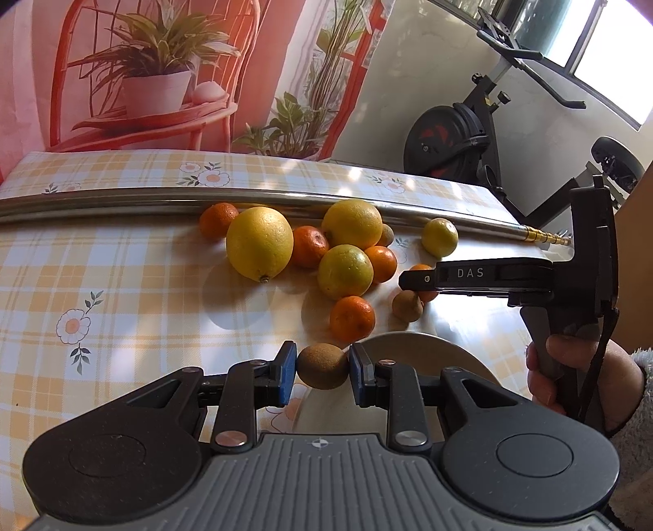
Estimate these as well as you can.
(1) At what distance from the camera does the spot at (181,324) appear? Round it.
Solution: 21 centimetres or so.
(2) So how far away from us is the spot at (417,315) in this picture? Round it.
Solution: About 27 centimetres from the camera.
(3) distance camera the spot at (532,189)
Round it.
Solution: The spot at (532,189) sits about 104 centimetres away.
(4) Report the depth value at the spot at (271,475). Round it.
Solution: Looks like 5 centimetres.
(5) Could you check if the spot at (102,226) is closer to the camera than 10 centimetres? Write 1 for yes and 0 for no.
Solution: 0
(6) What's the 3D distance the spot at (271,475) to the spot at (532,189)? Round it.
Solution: 142 centimetres
